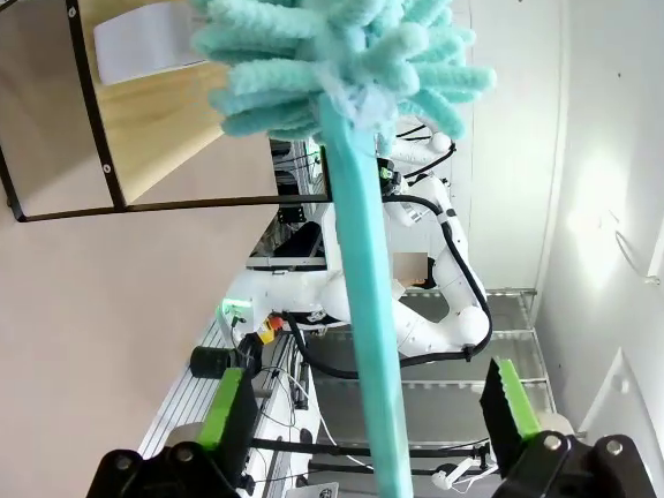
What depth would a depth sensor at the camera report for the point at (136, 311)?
about 0.551 meters
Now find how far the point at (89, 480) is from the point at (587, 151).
about 3.357 meters
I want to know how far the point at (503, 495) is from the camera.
about 0.073 meters
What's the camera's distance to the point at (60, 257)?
about 0.408 meters
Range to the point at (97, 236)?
about 0.473 meters
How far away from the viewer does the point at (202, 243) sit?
about 0.755 meters
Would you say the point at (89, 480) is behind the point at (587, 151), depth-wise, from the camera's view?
no
